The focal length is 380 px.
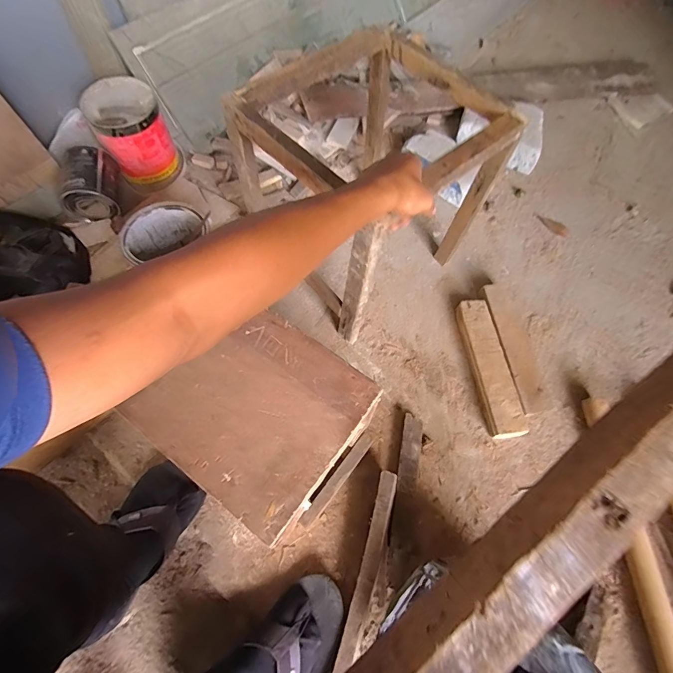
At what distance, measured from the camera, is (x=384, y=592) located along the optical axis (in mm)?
556

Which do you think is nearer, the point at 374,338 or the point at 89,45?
the point at 374,338

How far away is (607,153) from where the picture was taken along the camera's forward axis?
100.9 cm

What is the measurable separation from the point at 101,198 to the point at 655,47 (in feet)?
5.612

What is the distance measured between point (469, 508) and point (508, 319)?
358 mm

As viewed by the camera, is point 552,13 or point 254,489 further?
point 552,13

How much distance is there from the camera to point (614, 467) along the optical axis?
0.129 meters

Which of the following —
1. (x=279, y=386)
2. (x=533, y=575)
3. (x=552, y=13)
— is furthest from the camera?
(x=552, y=13)

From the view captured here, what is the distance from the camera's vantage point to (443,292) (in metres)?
0.798

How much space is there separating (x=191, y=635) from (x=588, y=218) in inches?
45.27

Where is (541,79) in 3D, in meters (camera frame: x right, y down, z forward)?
(0.590, -0.739, 1.081)

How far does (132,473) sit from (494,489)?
0.614 meters

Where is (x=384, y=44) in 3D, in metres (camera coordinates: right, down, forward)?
(0.078, -0.479, 0.616)

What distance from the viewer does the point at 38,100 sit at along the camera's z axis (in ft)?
4.354

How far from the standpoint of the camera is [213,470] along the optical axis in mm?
431

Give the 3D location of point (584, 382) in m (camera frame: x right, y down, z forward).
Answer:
(0.471, 0.088, 0.714)

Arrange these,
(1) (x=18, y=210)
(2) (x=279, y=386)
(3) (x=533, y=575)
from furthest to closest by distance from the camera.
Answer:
(1) (x=18, y=210) > (2) (x=279, y=386) > (3) (x=533, y=575)

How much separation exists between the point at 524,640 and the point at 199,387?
0.422 meters

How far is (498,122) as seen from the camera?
0.519 meters

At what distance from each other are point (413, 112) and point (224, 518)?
41.30 inches

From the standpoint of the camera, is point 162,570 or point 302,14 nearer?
point 162,570

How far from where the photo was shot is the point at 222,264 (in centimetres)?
25.5

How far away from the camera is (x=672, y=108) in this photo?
3.553 ft
